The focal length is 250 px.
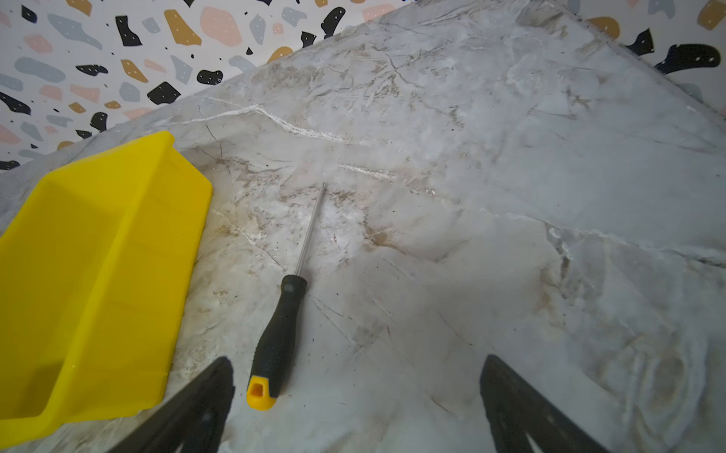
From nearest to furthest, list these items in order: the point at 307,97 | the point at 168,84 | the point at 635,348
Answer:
the point at 635,348 → the point at 307,97 → the point at 168,84

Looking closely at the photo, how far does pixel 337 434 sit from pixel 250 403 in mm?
60

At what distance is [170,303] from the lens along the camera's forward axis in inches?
9.09

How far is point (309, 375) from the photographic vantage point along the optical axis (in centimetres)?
18.7

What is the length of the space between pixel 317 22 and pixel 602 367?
1.799 feet

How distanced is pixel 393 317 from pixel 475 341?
56 millimetres

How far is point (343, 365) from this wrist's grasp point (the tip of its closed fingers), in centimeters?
10.1

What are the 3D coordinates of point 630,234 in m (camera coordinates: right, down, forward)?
(0.187, 0.006, 0.175)

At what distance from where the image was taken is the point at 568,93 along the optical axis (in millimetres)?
244

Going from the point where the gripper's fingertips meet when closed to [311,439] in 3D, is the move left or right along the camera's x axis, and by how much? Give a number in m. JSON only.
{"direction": "left", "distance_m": 0.030}

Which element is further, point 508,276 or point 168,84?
point 168,84

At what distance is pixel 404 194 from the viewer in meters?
0.24

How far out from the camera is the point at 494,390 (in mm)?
85

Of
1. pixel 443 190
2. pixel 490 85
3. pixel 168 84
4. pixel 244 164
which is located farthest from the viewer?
pixel 168 84

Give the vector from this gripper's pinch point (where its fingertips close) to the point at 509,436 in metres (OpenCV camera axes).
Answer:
(0.049, 0.012, -0.014)

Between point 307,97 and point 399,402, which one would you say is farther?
point 307,97

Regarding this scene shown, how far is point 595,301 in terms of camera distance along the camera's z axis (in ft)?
0.53

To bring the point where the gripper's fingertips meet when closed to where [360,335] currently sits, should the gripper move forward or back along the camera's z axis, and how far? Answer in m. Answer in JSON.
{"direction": "forward", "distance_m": 0.097}

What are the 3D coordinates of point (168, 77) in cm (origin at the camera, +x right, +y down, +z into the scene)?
(-35.4, -25.7, 47.6)

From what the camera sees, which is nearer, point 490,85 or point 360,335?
point 360,335

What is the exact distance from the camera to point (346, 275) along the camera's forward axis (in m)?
0.22

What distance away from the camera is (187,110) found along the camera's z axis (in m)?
0.44

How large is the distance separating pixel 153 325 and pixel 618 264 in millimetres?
348

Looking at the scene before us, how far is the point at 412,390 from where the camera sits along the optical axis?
167 millimetres

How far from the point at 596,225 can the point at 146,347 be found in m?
0.35

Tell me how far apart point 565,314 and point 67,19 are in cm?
71.4

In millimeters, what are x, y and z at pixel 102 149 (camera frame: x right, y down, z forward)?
(-459, -126, 458)
